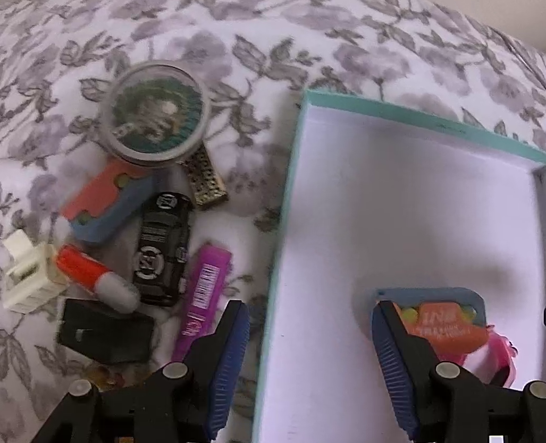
Check whether the distance from the camera to pixel x=392, y=206 is below 0.11 metres.
Answer:
nope
Determine the distance from pixel x=232, y=49 to pixel x=345, y=347.
Answer:
approx. 0.255 metres
how much further back is pixel x=242, y=114 compared to pixel x=318, y=257
Answer:
approx. 0.036 metres
Work out how far pixel x=232, y=49 is from the camera's viewpoint.
Answer:
approx. 0.260 metres
Give the depth of pixel x=527, y=244 relative to the camera.
Answer:
approx. 0.206 metres
What's the camera's distance to pixel x=139, y=372?
Answer:
approx. 0.182 metres
Work out how far pixel x=392, y=206 is from pixel x=139, y=372.
Answer:
approx. 0.203 metres
